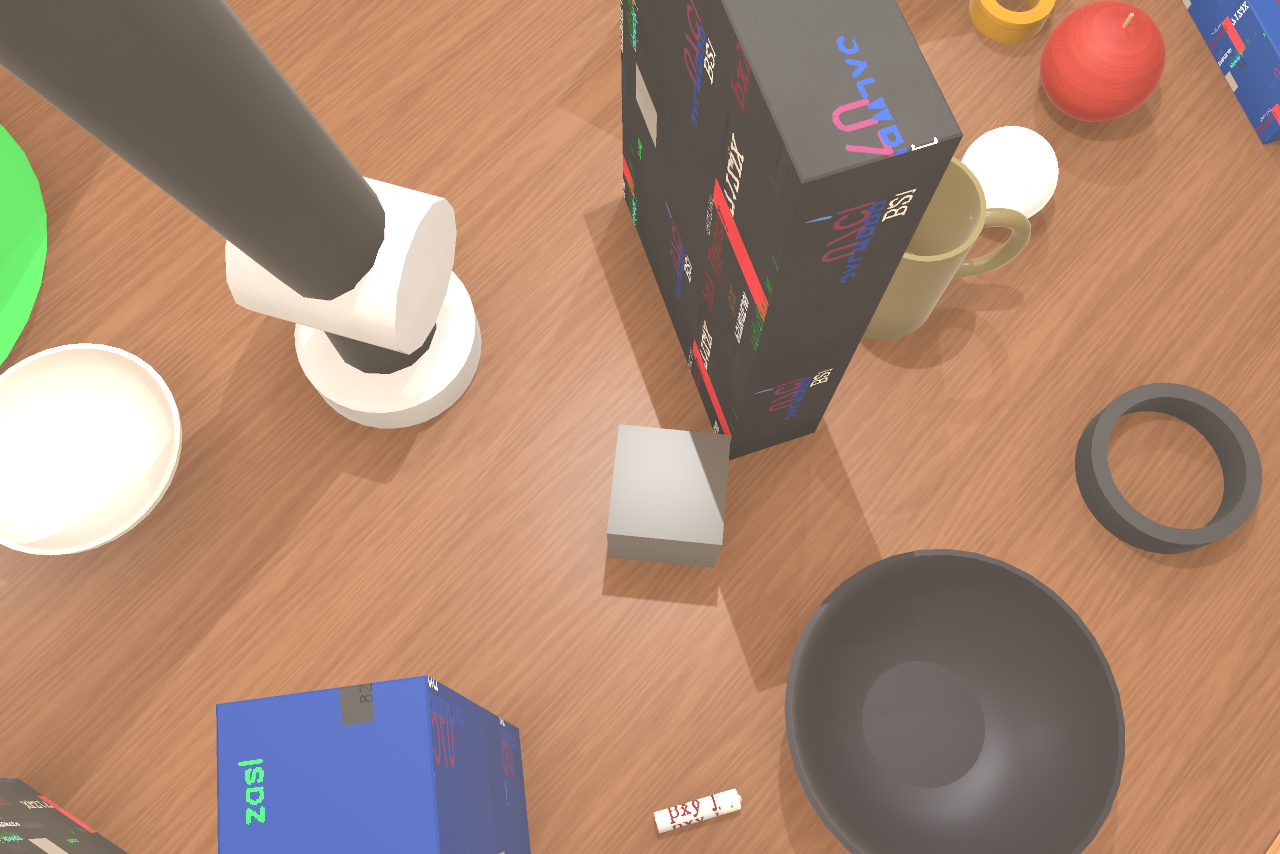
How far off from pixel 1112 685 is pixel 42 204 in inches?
25.54

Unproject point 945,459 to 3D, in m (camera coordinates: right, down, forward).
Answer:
(0.175, 0.019, 0.625)

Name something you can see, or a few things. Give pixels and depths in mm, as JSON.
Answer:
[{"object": "box", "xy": [776, 188], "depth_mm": 367}]

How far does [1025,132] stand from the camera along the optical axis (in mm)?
633

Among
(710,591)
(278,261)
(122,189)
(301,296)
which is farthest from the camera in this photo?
(122,189)

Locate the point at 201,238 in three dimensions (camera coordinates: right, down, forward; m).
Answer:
(-0.268, -0.115, 0.668)

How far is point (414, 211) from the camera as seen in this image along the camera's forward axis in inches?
19.75

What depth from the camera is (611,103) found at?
700 millimetres

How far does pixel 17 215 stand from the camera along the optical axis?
654mm

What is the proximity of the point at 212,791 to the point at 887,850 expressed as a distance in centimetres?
34.3

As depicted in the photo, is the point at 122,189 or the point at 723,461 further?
the point at 122,189

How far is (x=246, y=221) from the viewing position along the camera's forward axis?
0.399m

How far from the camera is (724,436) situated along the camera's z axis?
567mm

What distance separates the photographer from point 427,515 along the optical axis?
613mm

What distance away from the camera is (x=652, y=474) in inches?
22.07

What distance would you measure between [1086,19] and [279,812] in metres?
0.612

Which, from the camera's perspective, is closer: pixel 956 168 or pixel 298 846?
pixel 298 846

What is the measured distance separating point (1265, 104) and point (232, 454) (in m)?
0.661
